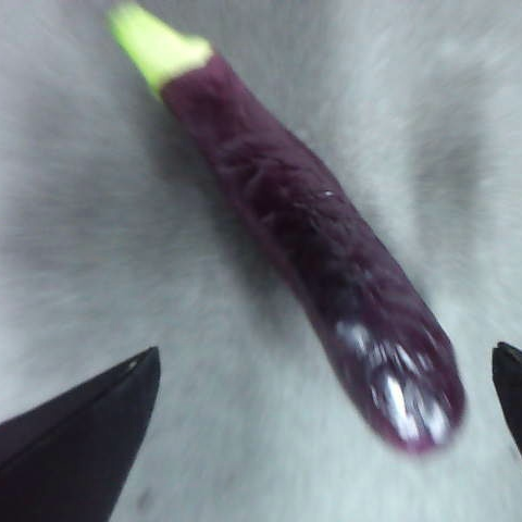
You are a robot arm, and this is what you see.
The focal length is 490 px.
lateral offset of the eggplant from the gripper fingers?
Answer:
Left by 6 mm.
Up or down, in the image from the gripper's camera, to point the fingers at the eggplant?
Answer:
Up.
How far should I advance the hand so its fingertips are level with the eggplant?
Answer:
40 mm.
